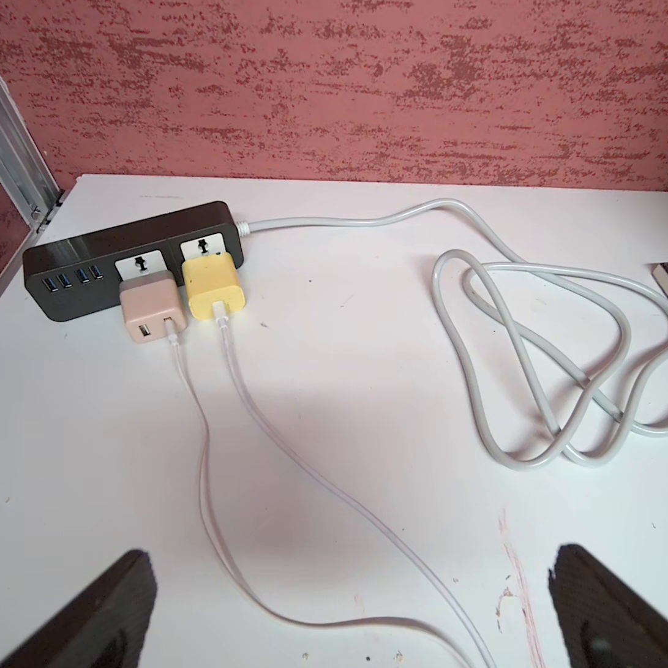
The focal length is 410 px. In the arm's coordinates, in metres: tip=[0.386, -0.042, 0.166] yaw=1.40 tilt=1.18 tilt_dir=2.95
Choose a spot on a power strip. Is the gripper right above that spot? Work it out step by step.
Power strip: pixel (78, 270)
Spot straight below the gripper: (338, 645)
Error right in the image ≈ -0.201 m
Error up in the image ≈ 0.212 m
Image right, in the arm's axes = (cos(yaw), sin(yaw)) = (cos(1.40), sin(1.40)) = (0.170, 0.985)
Image up, in the arm's axes = (-sin(yaw), cos(yaw)) = (-0.985, 0.170)
Move = error right · image right + error up · image up = -0.201 · (0.170, 0.985) + 0.212 · (-0.985, 0.170) = (-0.243, -0.162) m
Target = tip + move = (0.386, -0.042) + (-0.243, -0.162) = (0.143, -0.204) m
Distance to move = √((-0.243)² + (-0.162)²) = 0.292 m
Lined up (within 0.02 m)? 0.292 ≥ 0.02, so no
